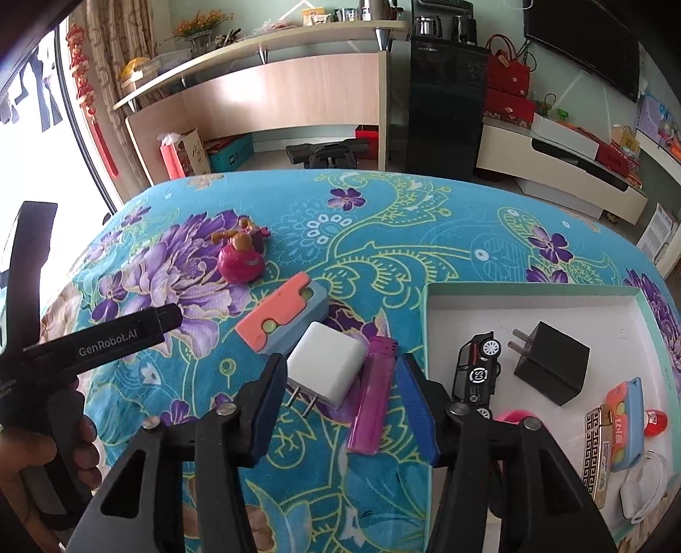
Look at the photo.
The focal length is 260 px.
estimated depth of the spot at pixel (497, 106) (millimeters) ... 863
estimated depth of the spot at pixel (259, 166) (millimeters) ... 1363
straight-line distance the spot at pixel (195, 370) to the spot at pixel (259, 166) (millimeters) ... 1481
true distance the spot at pixel (398, 263) to the spot at pixel (516, 278) (millimeters) ... 117
the spot at pixel (265, 281) depth estimate (millimeters) ... 225
distance from camera to the spot at pixel (195, 370) (millimeters) ... 173
the spot at pixel (324, 339) distance from lens (millimeters) ... 163
